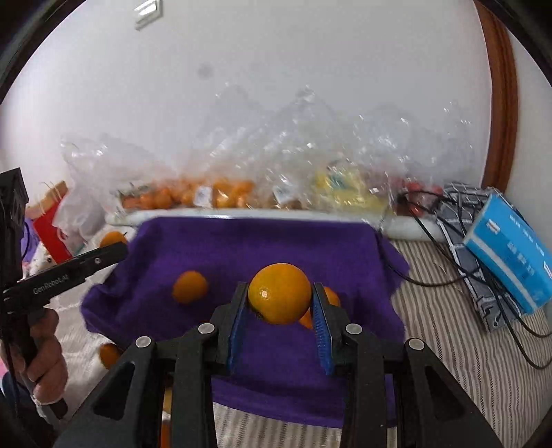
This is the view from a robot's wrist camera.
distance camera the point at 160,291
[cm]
about 23.2 cm
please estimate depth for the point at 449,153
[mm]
about 293 mm
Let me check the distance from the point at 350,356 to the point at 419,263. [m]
about 0.224 m
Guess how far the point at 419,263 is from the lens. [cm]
about 23.1 cm
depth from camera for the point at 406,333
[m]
about 0.164 m
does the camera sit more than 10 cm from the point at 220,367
no
